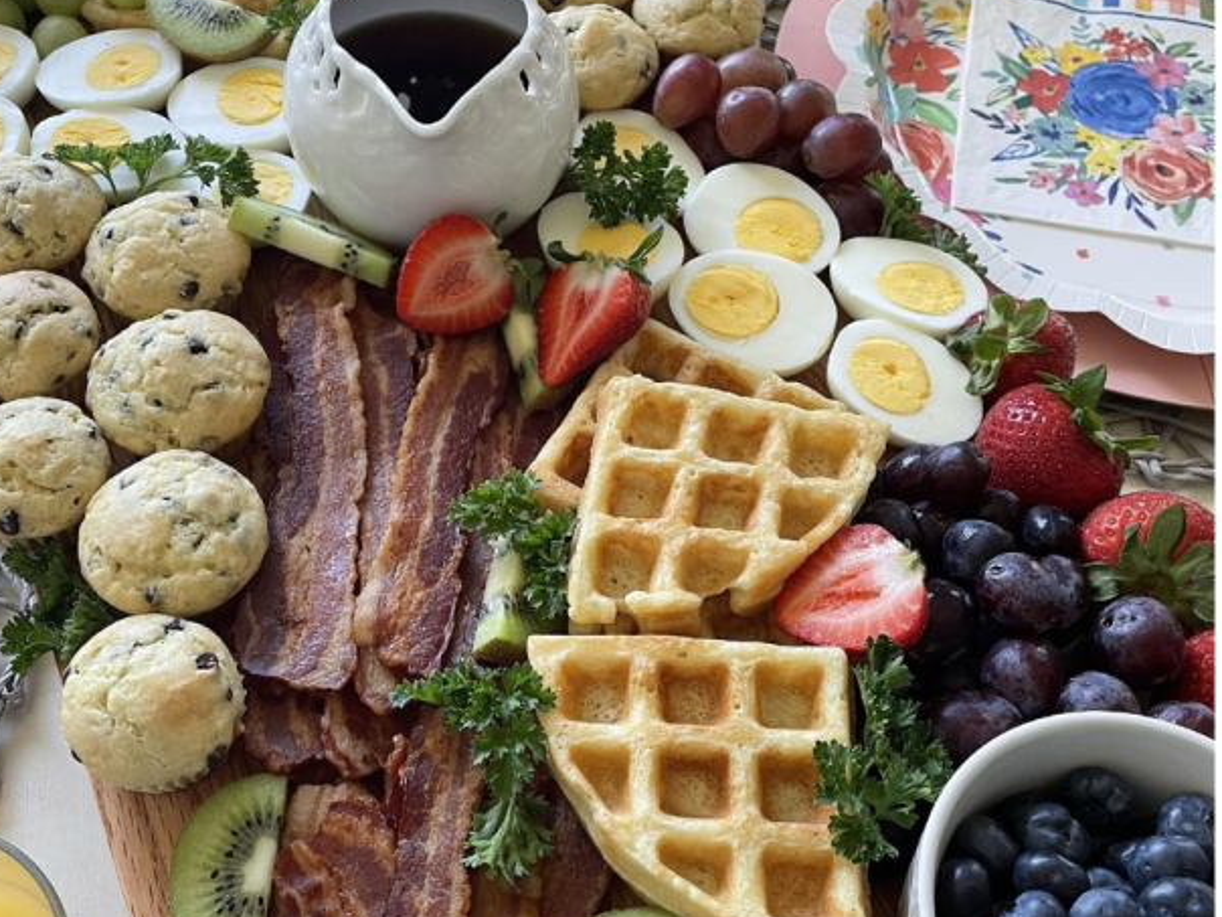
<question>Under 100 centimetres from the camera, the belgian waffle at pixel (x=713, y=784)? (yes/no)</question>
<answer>Yes</answer>
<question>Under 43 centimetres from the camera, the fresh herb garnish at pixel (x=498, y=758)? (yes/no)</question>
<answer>No</answer>
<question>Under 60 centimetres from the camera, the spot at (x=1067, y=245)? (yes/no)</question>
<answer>No</answer>
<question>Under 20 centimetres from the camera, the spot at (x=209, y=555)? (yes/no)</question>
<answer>No</answer>
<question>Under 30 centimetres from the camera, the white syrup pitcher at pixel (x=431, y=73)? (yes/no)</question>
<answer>No</answer>
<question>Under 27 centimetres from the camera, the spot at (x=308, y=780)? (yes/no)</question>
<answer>No</answer>
